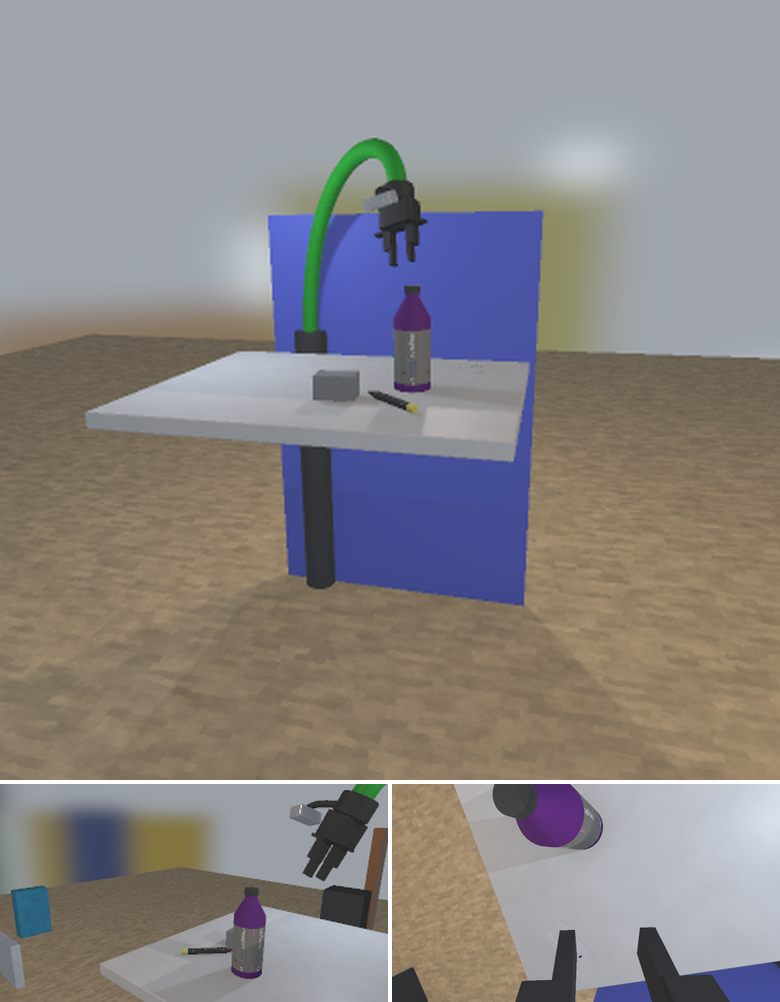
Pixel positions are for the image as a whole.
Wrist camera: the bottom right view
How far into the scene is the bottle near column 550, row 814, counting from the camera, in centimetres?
17.3 centimetres
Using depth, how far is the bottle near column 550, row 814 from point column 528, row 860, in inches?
8.0 inches
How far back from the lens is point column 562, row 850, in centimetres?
34.5 centimetres
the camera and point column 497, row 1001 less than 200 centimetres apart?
yes
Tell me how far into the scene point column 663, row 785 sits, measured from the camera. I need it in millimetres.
289 millimetres
